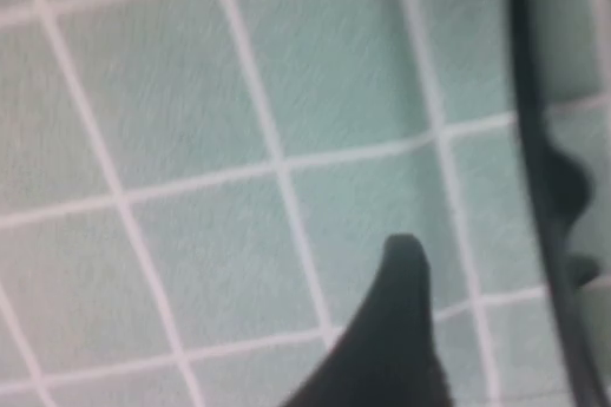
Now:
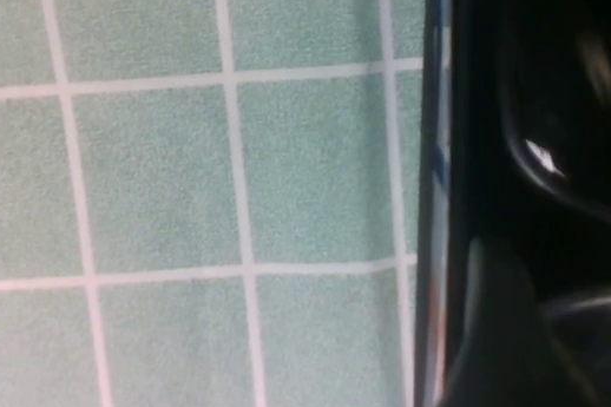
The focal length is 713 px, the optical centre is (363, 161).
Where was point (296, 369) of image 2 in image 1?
out of view
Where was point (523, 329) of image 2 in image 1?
on the gripper
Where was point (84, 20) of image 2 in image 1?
out of view
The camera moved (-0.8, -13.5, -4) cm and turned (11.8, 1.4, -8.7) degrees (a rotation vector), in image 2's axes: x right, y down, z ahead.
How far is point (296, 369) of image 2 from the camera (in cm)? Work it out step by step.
In image 1: out of view, so can't triangulate
Depth ≈ 19.0 cm
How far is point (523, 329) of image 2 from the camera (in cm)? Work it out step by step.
In image 1: it moves with the camera, so can't triangulate
Depth ≈ 8.6 cm
